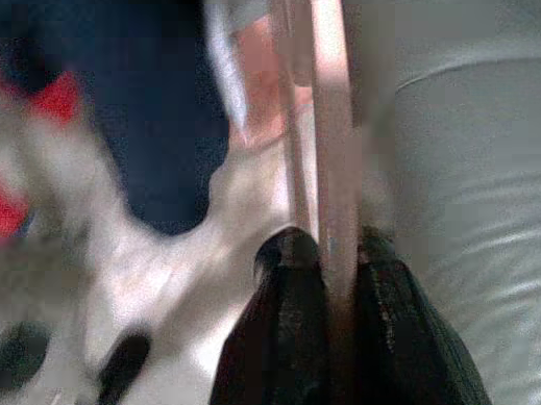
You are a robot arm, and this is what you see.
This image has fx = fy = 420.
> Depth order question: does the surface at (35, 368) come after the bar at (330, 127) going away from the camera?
Yes
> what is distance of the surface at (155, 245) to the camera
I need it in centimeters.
Approximately 86.9 centimeters
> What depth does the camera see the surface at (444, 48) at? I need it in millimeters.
Approximately 487 millimeters
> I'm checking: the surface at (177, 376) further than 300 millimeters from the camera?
Yes
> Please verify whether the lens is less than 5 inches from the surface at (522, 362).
No
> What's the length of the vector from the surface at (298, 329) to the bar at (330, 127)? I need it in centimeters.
Approximately 3.6 centimeters
